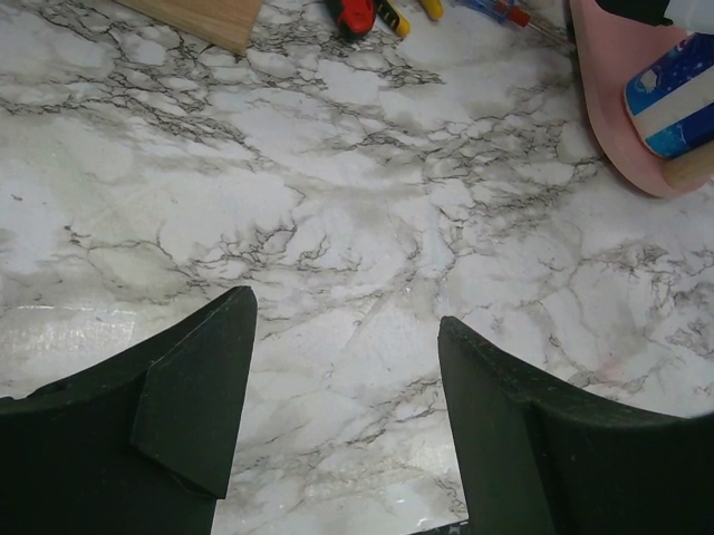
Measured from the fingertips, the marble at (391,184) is 24.0cm away.
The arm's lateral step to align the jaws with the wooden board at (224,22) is 9.8cm to the left.
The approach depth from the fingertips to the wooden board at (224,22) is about 28.2cm.
